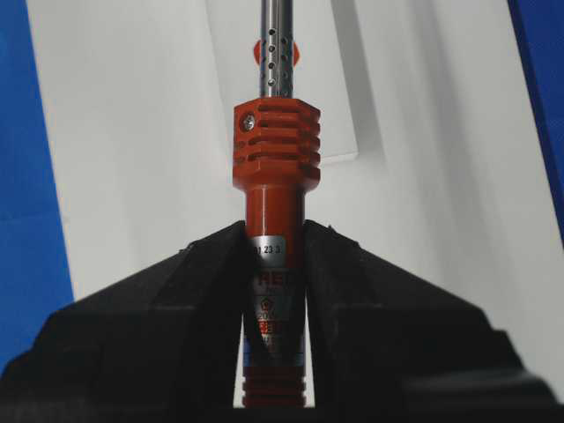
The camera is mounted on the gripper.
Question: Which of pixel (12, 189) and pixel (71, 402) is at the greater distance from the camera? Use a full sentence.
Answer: Of the pair pixel (12, 189) and pixel (71, 402), the one farther out is pixel (12, 189).

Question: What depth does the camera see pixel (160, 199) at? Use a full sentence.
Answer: Along the camera's viewing axis, pixel (160, 199) is 0.263 metres out.

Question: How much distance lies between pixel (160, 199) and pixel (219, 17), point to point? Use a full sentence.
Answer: In the real scene, pixel (160, 199) and pixel (219, 17) are separated by 0.086 metres, point to point.

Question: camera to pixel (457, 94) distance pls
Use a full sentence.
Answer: Pixel (457, 94) sits 0.266 metres from the camera.

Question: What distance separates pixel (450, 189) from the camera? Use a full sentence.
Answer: The range from the camera to pixel (450, 189) is 0.261 metres.

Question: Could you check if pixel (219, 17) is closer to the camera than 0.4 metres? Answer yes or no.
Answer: Yes.

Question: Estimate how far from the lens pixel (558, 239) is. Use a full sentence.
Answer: The camera depth at pixel (558, 239) is 0.258 metres.

